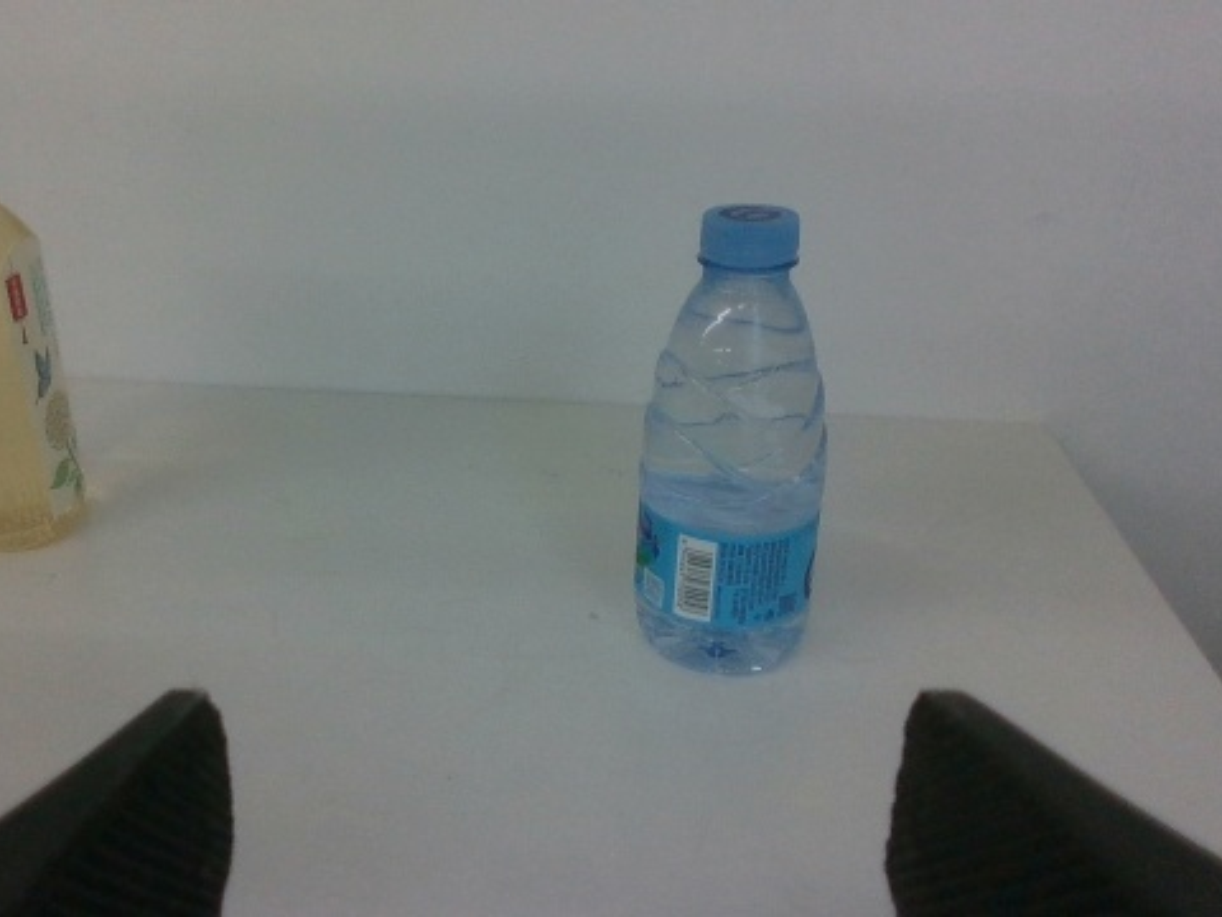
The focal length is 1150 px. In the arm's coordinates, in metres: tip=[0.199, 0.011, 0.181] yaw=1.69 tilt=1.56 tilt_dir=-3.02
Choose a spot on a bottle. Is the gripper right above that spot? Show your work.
Bottle: at (731, 462)
Where the gripper would land: below the image
Gap right in the image ≈ 0.064 m
Gap up in the image ≈ 0.260 m
Image right, in the arm's axes = (cos(yaw), sin(yaw)) = (cos(1.69), sin(1.69)) = (-0.119, 0.993)
Image up, in the arm's axes = (-sin(yaw), cos(yaw)) = (-0.993, -0.119)
Move = gap right · image right + gap up · image up = 0.064 · (-0.119, 0.993) + 0.260 · (-0.993, -0.119) = (-0.266, 0.033) m
New position = tip + move = (0.199, 0.011) + (-0.266, 0.033) = (-0.067, 0.044) m
Distance to move = √((-0.266)² + 0.033²) = 0.268 m
Lined up (within 0.02 m)? 0.268 ≥ 0.02, so no
